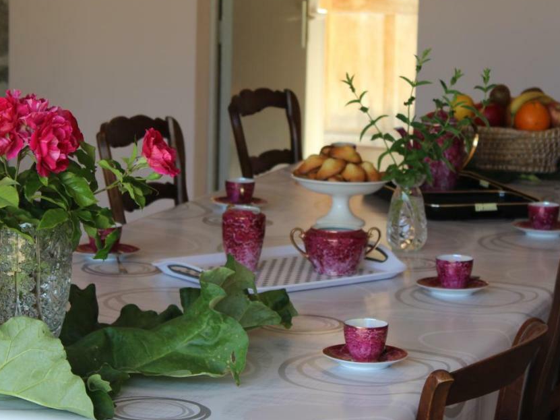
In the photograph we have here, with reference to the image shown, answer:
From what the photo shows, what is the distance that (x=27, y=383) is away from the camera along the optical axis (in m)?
1.23

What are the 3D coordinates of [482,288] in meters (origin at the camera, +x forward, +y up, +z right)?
(1.93, -0.13, 0.34)

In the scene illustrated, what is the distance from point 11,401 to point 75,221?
25cm

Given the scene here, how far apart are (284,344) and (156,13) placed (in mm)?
3259

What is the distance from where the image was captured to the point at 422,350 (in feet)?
5.16

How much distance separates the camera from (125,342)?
53.8 inches

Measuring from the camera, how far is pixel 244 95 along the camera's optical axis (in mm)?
3503

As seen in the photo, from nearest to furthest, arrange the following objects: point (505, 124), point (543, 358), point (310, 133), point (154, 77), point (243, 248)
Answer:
1. point (543, 358)
2. point (243, 248)
3. point (505, 124)
4. point (154, 77)
5. point (310, 133)

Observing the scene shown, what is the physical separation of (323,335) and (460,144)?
1.32 meters

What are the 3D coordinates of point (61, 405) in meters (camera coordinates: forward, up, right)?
(1.21, -0.21, -0.24)

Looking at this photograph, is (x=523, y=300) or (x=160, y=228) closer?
(x=523, y=300)

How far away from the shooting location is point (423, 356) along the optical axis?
1543mm

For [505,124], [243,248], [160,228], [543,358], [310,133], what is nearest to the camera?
[543,358]

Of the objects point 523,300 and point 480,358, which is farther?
point 523,300

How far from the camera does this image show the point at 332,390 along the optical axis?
1386 millimetres

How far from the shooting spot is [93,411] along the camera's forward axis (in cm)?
121

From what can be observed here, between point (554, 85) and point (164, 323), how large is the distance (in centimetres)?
341

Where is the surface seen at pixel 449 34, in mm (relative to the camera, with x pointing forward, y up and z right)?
(4625, 714, 686)

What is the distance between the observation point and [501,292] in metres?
1.93

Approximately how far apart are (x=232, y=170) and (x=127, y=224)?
116 inches

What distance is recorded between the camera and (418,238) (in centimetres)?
224

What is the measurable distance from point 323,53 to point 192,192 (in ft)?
6.10

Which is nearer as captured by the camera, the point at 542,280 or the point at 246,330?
the point at 246,330
